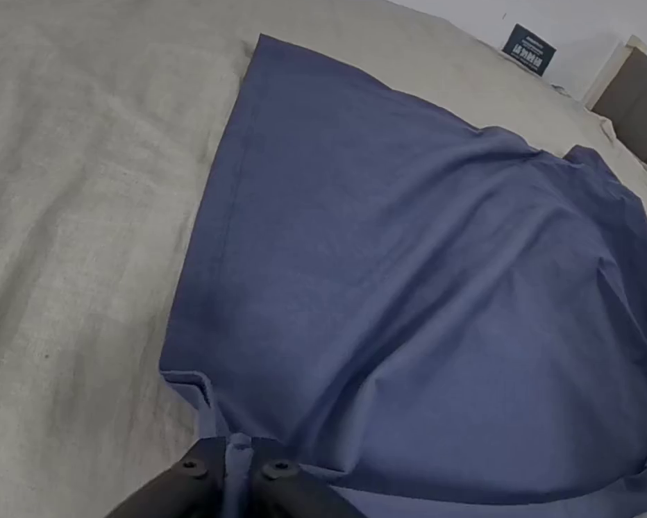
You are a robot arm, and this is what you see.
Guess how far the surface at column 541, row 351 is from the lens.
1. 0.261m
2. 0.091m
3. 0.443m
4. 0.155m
1. 0.261m

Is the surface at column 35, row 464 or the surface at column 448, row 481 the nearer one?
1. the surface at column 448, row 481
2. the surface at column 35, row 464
2. the surface at column 35, row 464

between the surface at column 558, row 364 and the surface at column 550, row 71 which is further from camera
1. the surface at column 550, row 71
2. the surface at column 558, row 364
1. the surface at column 550, row 71

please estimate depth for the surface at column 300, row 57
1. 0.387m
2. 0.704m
1. 0.387m

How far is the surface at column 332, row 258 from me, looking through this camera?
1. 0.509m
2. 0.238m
2. 0.238m

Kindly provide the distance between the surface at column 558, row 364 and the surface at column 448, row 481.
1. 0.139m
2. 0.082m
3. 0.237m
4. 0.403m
1. 0.139m

